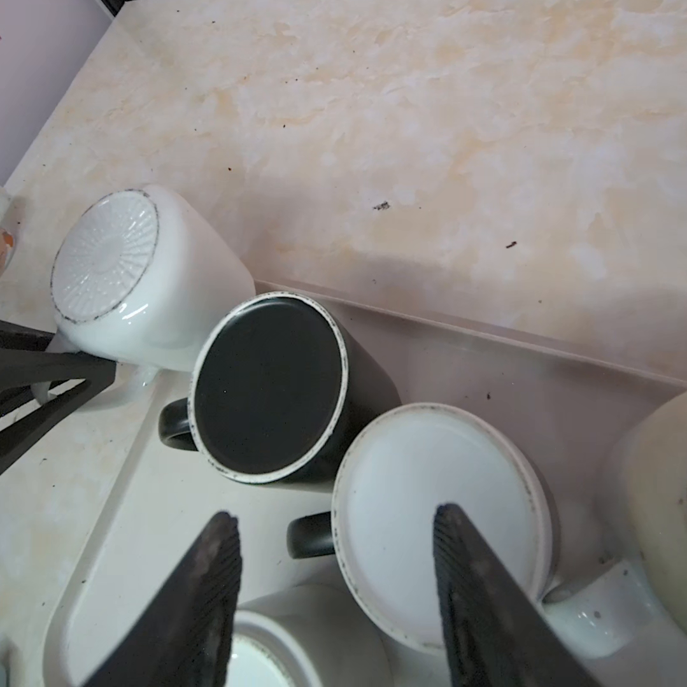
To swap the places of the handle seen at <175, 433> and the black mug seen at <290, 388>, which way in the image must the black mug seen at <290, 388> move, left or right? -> left
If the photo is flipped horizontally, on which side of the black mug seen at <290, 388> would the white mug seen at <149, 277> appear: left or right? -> right
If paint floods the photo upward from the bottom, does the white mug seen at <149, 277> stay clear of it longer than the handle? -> yes
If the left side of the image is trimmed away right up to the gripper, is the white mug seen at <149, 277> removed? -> yes
